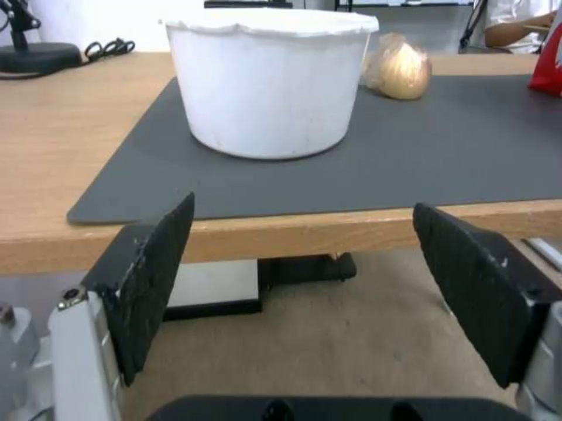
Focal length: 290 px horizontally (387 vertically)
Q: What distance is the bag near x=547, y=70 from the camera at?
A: I'd estimate 50.1 centimetres.
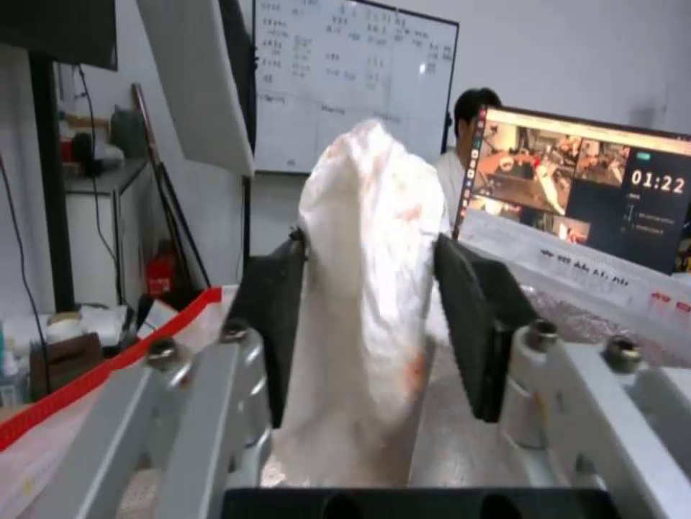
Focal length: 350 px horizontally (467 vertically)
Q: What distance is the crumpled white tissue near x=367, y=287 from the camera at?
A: I'd estimate 12.2 centimetres.
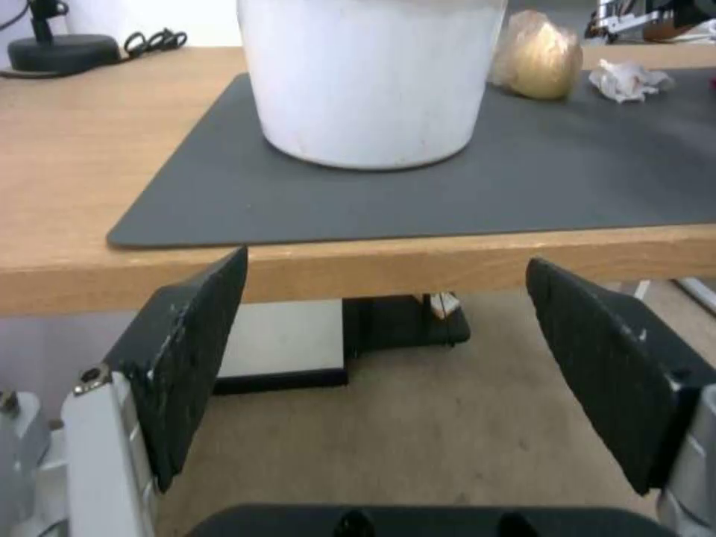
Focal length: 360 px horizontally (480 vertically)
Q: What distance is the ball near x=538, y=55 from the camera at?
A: I'd estimate 41.0 centimetres.
